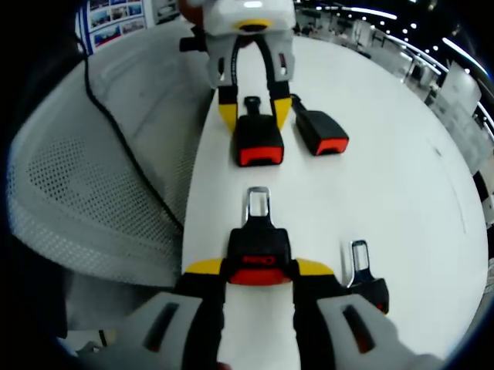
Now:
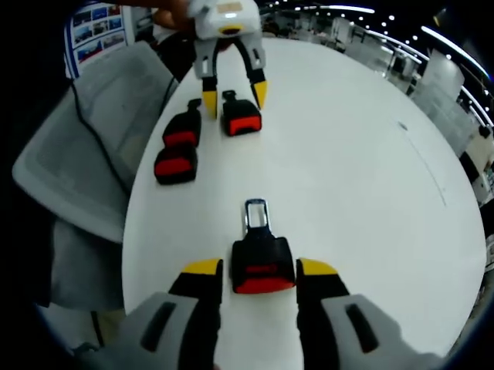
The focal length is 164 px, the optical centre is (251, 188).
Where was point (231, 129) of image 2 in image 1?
moved
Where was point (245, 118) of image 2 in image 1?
moved
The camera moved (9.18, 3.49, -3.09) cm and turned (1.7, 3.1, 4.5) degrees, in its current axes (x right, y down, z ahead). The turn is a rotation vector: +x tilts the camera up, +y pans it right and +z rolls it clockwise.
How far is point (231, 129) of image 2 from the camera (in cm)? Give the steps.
Same point in image 1: it moved, so can't triangulate
Depth ≈ 21.1 cm
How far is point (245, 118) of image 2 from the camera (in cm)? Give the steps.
Same point in image 1: it moved, so can't triangulate
Depth ≈ 20.3 cm
